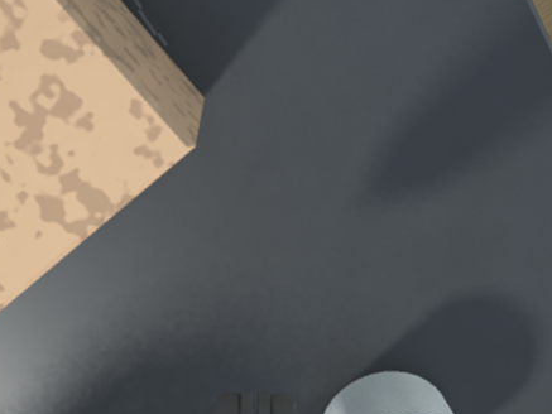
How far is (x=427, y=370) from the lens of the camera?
0.514 ft

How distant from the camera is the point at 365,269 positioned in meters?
0.15

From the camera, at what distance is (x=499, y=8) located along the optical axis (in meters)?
0.13

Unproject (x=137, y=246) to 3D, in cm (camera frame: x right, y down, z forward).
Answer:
(-3.3, 0.9, 13.9)

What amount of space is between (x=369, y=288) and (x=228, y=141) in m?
0.05

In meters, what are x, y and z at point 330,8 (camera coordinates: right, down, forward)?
(0.012, -0.043, 0.128)

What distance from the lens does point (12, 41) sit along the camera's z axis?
72mm

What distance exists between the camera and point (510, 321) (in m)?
0.15

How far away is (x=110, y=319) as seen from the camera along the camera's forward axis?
14.4 centimetres

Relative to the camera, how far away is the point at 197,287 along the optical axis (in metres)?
0.14

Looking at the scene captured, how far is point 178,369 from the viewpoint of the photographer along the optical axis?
15.0 cm

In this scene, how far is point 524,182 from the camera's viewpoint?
14.4 cm

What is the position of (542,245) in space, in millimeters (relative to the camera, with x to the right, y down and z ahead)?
(66, 9, 149)

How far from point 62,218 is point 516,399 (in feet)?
0.44
